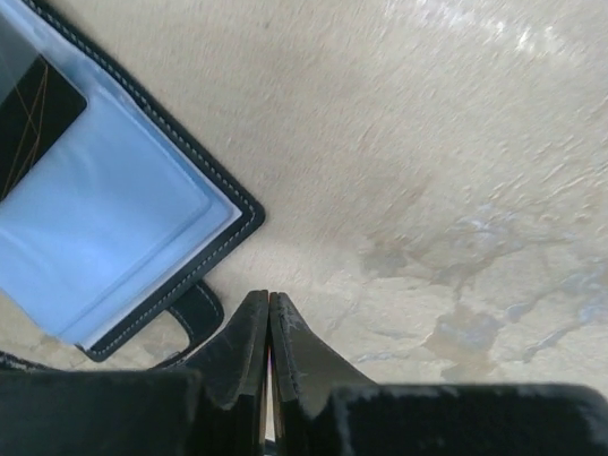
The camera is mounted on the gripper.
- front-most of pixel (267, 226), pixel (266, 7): pixel (266, 7)
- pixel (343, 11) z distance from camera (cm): 15.3
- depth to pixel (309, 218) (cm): 18.3
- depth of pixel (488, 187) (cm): 17.4
